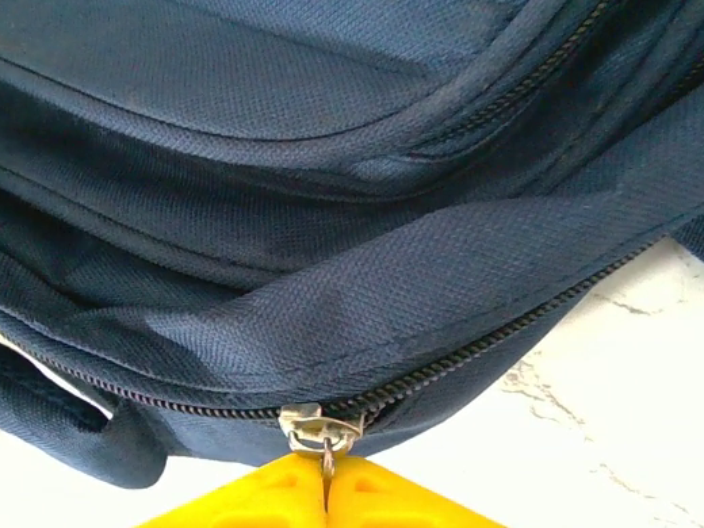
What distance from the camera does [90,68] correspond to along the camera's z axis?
0.127 m

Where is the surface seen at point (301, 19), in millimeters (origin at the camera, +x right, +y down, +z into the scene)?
(-11, -53, 117)

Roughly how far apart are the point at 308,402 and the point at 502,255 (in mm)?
43

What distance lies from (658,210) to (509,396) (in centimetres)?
8.8

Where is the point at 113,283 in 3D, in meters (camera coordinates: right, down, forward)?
(-0.060, 0.005, 0.130)

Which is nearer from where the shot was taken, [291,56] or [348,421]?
[348,421]

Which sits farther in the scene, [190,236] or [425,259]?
[190,236]

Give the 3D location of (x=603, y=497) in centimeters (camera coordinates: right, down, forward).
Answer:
(7.4, 6.9, 15.9)

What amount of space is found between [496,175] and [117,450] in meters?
0.114

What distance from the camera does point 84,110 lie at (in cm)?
12.4

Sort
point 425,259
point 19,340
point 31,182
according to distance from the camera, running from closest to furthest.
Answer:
point 425,259 < point 19,340 < point 31,182

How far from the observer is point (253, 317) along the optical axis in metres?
0.092

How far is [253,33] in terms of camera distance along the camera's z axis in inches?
4.79

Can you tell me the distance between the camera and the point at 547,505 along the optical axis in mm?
162

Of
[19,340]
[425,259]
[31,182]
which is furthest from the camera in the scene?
[31,182]

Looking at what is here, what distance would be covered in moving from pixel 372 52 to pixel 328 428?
7.6 cm

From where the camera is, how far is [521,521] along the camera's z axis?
16.2cm

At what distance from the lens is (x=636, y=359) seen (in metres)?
0.165

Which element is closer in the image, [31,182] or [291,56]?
[291,56]

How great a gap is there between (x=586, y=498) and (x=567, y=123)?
111 mm

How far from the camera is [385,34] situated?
0.111 m

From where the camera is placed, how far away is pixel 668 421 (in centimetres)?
15.9

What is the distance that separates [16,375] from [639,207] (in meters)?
0.155
